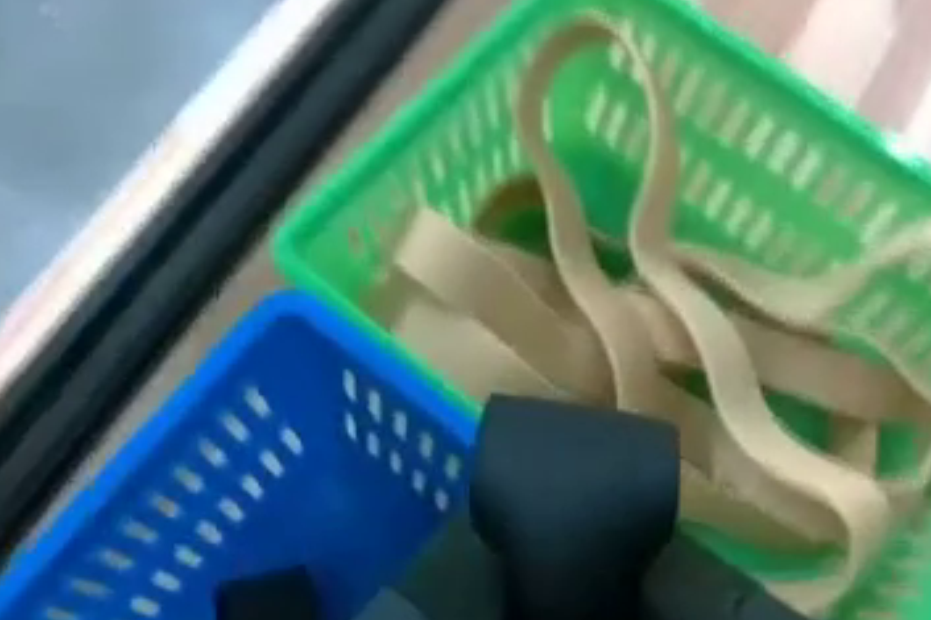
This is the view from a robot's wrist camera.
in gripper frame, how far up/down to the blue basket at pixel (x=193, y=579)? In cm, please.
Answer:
down 5.9 cm
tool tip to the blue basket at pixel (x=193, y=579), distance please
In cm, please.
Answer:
around 12.1 cm
